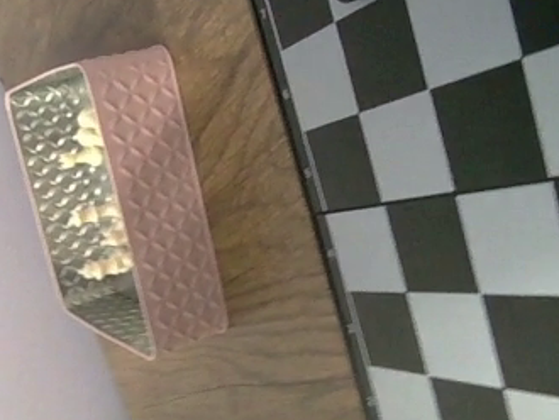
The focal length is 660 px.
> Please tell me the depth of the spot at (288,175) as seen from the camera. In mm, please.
306 mm
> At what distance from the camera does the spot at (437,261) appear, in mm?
226 mm
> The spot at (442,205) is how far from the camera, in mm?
217 mm
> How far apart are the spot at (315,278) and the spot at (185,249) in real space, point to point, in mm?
91 mm
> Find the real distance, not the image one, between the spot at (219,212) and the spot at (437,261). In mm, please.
163 mm
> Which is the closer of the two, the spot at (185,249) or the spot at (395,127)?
The spot at (395,127)
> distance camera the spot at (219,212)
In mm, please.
364 mm
